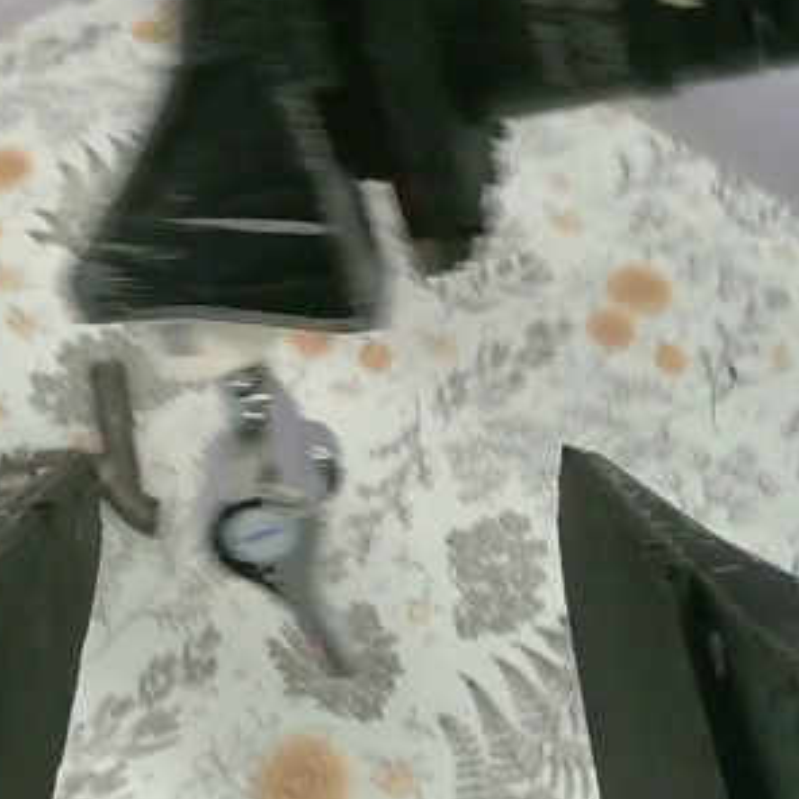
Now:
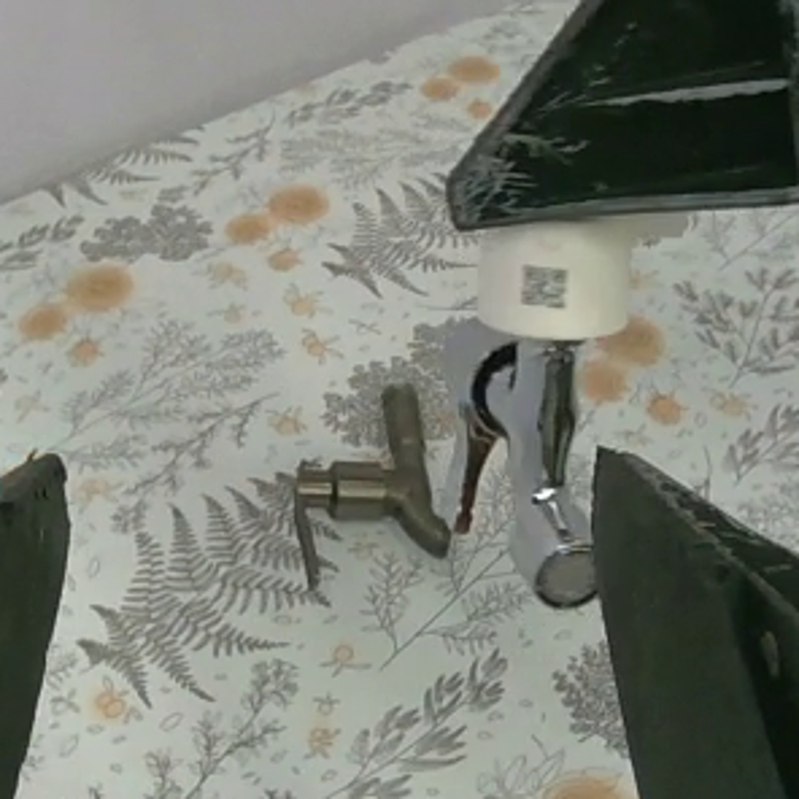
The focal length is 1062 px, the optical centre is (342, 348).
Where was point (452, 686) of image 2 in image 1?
[166, 668]
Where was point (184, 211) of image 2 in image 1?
out of view
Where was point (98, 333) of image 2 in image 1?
out of view
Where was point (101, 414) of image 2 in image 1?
out of view
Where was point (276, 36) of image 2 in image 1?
out of view
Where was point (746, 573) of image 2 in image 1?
on the gripper
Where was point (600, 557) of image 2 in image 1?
on the gripper
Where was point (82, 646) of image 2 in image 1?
out of view
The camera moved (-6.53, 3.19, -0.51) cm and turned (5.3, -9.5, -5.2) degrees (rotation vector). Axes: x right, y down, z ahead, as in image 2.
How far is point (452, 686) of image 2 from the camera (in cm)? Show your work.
Same point in image 1: (166, 668)
Lens distortion: small
With the camera's turn undone = (166, 668) rotated by (-5.3, 9.5, 5.2) degrees = (308, 763)
Disparity in x = 308 - 452 = -144 px
Pixels from centre = 308 - 342 = -34 px
Depth = (focal length × move right - pixels from centre × move ahead) / disparity = (1062 × (-6.53) - (-34) × (-0.51)) / (-144) = (-6934.86 - 17.34) / (-144) = -6952.2 / (-144) = 48.3 cm
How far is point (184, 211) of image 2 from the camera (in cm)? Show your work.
Same point in image 1: out of view, so can't triangulate
Depth by eye ≈ 71.4 cm
